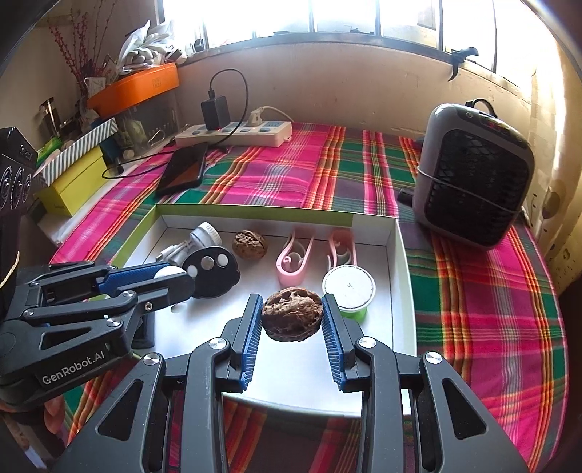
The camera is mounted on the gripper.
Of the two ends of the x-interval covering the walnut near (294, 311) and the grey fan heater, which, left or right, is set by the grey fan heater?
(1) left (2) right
2
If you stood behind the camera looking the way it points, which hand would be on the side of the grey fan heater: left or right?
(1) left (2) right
2
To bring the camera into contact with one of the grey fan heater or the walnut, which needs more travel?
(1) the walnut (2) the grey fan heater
2
